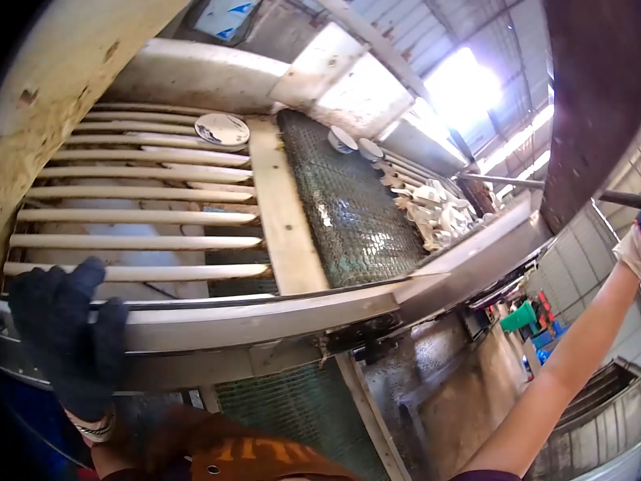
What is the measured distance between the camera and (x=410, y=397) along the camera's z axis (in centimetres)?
189.4

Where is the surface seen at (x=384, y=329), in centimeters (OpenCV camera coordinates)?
(11.5, 16.4, 42.3)

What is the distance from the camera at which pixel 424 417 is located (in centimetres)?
182.6

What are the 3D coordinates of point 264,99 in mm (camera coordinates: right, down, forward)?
(-184, -435, 666)

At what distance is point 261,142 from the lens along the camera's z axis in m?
0.617

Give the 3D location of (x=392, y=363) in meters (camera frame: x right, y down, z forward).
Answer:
(0.660, 1.181, 2.076)

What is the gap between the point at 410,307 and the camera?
1.440 ft

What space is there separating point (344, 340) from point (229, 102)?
2.409 feet

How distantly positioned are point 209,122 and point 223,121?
0.133 ft

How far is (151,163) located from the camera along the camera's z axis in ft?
1.519

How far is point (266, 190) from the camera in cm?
52.4

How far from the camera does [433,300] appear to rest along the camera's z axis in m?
0.456

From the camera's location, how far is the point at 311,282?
437 mm

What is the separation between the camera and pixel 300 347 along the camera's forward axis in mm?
442
